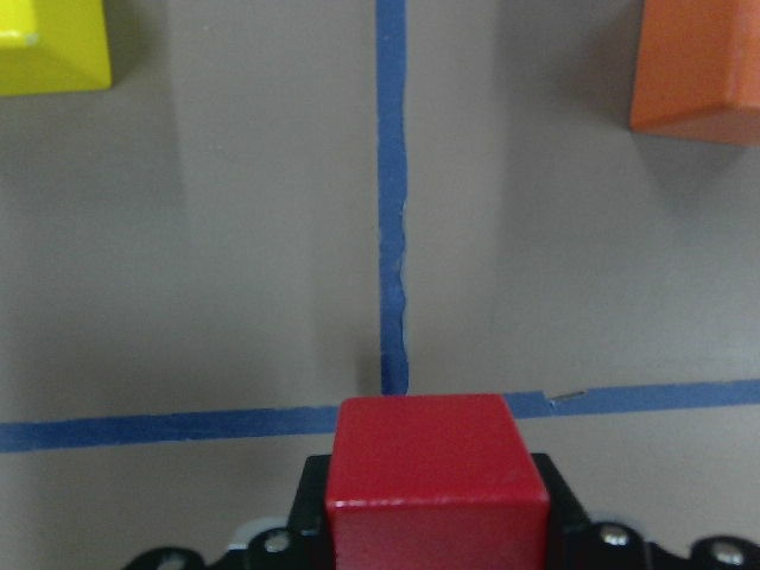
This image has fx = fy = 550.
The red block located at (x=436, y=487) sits 3.3 cm from the gripper's fingertips.
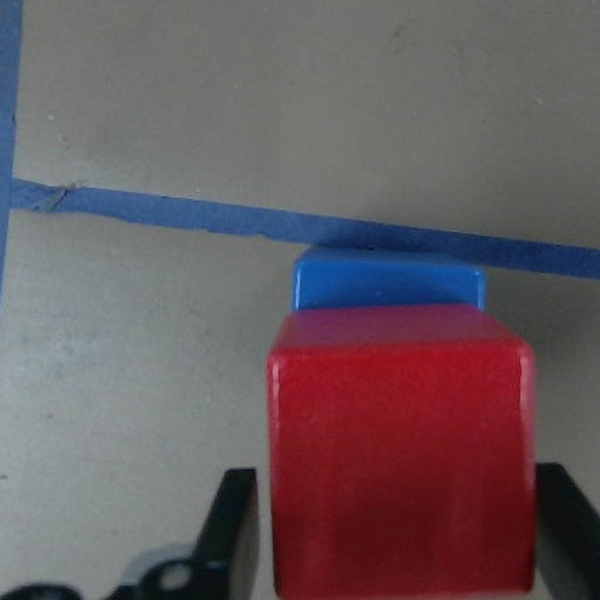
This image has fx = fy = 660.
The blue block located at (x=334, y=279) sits 5.5 cm from the gripper's fingertips.
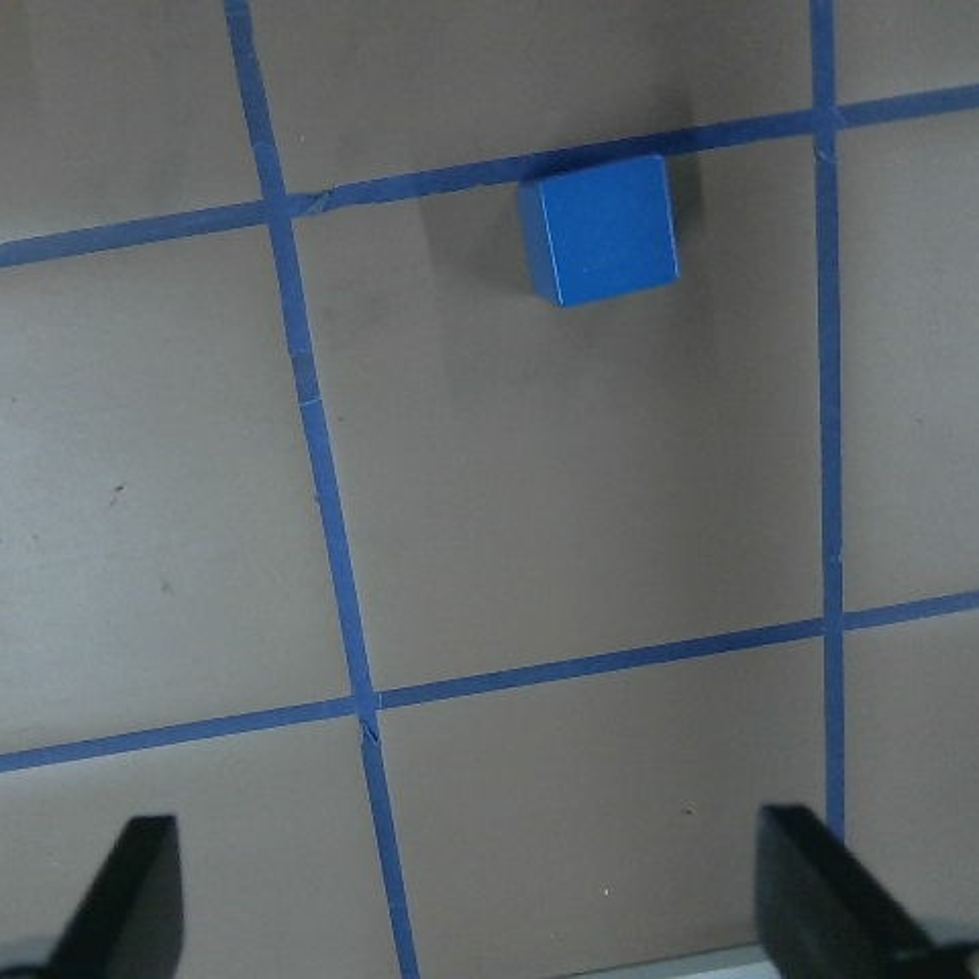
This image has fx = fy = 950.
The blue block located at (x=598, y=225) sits 27.0 cm from the gripper's fingertips.
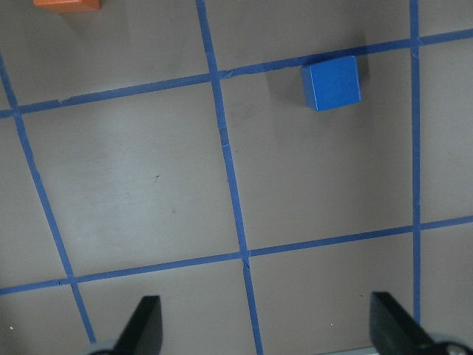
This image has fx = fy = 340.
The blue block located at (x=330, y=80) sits 27.4 cm from the gripper's fingertips.
